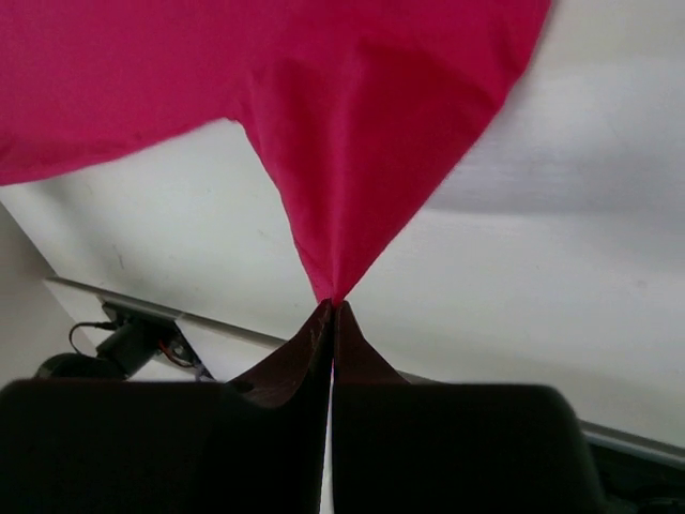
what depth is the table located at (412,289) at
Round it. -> 28 cm
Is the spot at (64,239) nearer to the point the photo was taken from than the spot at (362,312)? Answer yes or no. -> no
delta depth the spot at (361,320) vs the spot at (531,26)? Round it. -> 18 cm
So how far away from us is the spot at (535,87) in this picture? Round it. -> 17 cm
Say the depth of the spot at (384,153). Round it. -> 20 cm
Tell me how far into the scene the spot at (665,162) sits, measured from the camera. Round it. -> 17 cm
